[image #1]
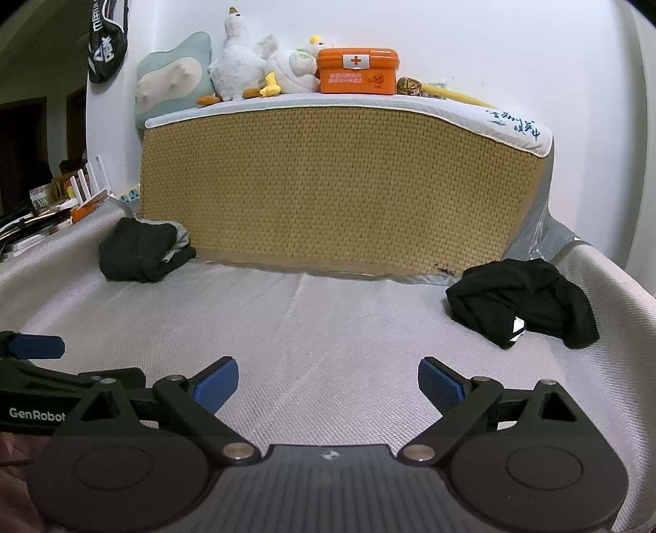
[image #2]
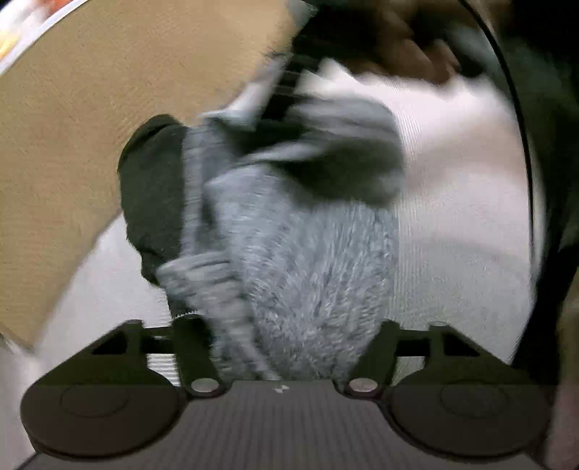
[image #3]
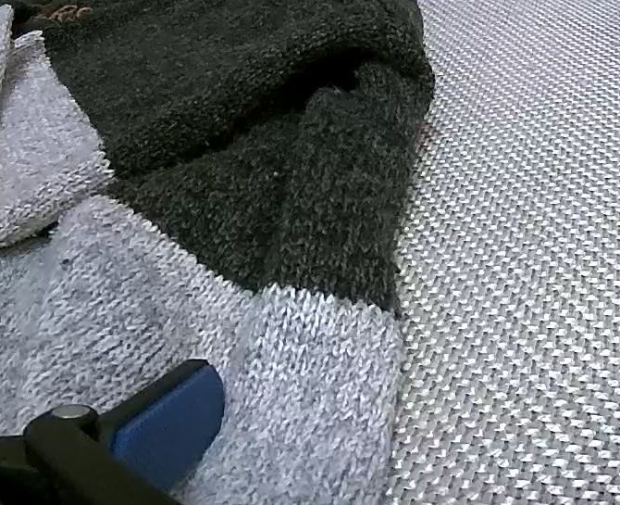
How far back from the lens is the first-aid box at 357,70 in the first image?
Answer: 581 mm.
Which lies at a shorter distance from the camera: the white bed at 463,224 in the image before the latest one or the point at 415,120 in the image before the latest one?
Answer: The white bed at 463,224 in the image before the latest one.
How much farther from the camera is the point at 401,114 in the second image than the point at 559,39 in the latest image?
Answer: 91 mm.
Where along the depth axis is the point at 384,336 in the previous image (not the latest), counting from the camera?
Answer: 86 mm.
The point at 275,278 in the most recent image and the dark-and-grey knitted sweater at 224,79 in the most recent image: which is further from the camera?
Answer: The dark-and-grey knitted sweater at 224,79 in the most recent image.
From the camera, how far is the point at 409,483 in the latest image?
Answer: 131 mm.
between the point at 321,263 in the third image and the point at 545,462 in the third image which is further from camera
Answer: The point at 321,263 in the third image.
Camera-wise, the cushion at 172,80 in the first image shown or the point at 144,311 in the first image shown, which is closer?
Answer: The point at 144,311 in the first image shown.
